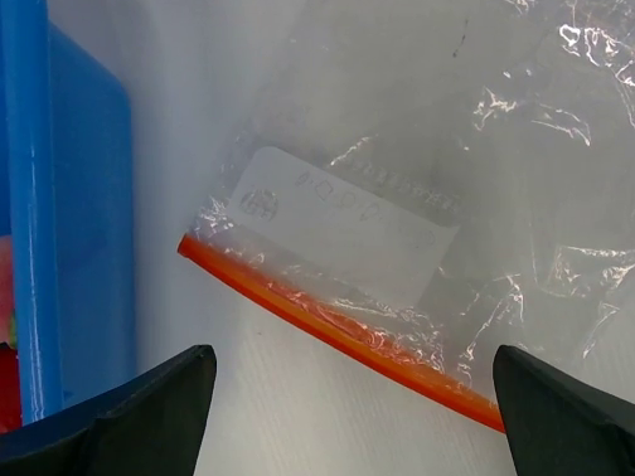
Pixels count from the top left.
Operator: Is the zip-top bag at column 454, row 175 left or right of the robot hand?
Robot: Right.
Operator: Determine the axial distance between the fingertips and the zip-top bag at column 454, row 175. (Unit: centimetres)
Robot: 17.2 centimetres.
